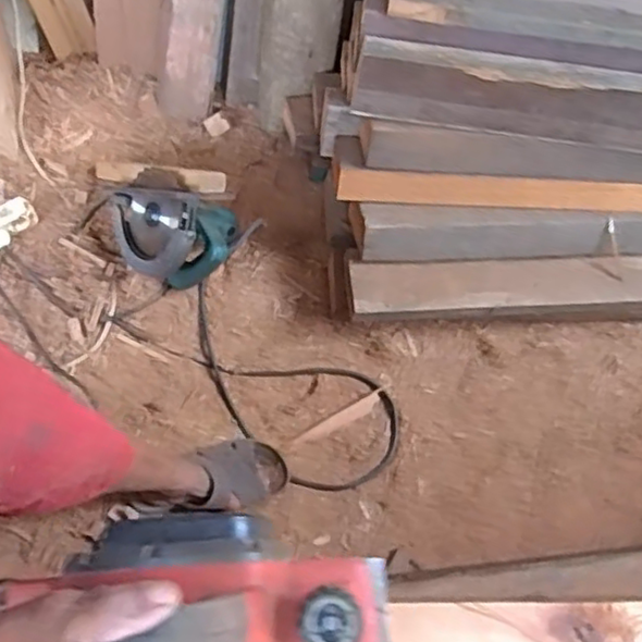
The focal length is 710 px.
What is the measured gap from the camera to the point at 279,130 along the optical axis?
1449 mm

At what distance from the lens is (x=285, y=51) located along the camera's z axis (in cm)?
132.4

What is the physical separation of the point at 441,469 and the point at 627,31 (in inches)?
31.29

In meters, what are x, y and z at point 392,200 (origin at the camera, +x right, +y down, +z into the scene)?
(0.122, -0.212, 1.224)

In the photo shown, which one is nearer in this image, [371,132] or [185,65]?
[371,132]

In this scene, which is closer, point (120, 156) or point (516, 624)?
point (516, 624)

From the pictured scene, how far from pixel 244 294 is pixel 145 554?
90.0 cm

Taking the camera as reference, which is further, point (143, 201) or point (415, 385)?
point (415, 385)

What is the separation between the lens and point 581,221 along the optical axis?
4.149ft

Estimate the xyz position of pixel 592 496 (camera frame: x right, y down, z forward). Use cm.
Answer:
(48.8, 31.3, 133.1)

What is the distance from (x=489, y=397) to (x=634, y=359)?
30.4 cm

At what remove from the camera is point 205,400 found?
4.311ft

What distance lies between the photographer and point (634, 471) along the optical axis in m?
1.358

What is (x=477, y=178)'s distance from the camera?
47.72 inches

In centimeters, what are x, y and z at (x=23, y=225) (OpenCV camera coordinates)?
(-57.4, -18.5, 132.5)

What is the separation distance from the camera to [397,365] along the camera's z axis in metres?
1.352

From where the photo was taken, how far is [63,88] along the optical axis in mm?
1459

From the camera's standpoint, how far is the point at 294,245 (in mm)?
1391

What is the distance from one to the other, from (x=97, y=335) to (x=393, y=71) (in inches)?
27.60

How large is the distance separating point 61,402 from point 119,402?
0.516 m

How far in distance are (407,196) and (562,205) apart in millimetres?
277

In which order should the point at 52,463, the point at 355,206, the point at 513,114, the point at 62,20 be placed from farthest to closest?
the point at 62,20 → the point at 355,206 → the point at 513,114 → the point at 52,463

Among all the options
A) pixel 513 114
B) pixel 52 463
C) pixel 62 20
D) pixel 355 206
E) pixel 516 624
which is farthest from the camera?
pixel 62 20
